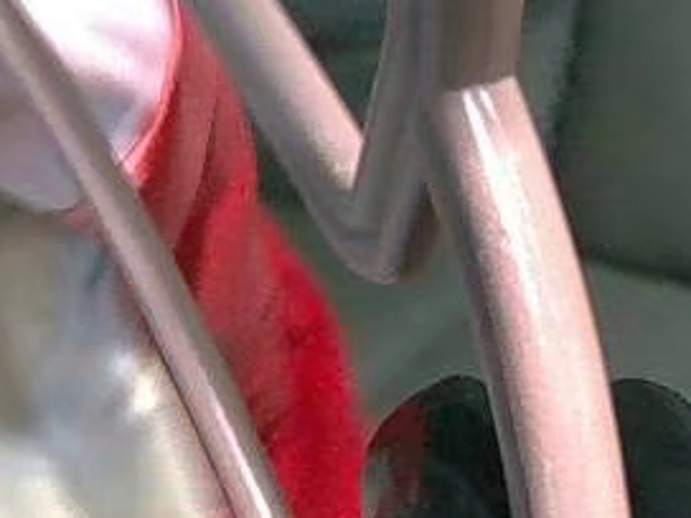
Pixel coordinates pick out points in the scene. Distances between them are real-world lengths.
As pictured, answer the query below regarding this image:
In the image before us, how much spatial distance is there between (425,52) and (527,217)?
0.01 meters

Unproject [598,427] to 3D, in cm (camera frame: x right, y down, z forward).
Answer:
(1.6, 1.1, 6.4)

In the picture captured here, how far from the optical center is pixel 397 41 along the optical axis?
0.07 meters

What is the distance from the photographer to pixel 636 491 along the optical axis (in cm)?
6.8

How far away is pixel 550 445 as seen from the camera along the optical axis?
63mm

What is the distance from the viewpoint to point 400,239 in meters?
0.08

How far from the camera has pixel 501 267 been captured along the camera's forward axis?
0.212 feet

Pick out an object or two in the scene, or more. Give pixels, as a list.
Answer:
- pale pink hanger (522, 316)

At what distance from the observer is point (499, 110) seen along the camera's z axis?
0.221ft

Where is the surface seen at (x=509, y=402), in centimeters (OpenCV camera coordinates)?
(1.1, 0.9, 6.5)

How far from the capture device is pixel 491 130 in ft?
0.22

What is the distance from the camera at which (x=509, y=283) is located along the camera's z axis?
0.07m
